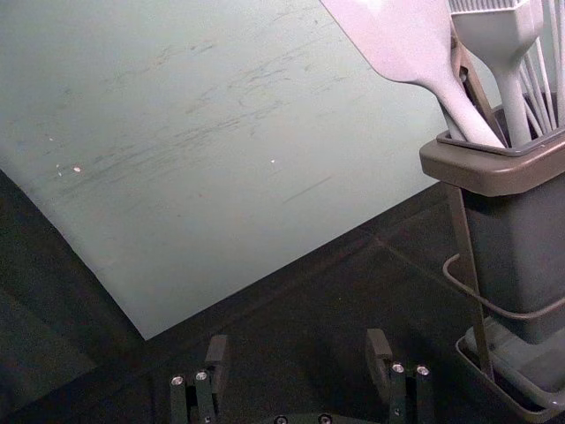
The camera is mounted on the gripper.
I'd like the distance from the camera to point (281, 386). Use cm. 31.3 cm.
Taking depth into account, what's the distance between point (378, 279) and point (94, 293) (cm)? 49.9 cm.
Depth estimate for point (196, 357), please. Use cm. 36.5 cm.
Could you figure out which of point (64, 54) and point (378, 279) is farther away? Point (64, 54).
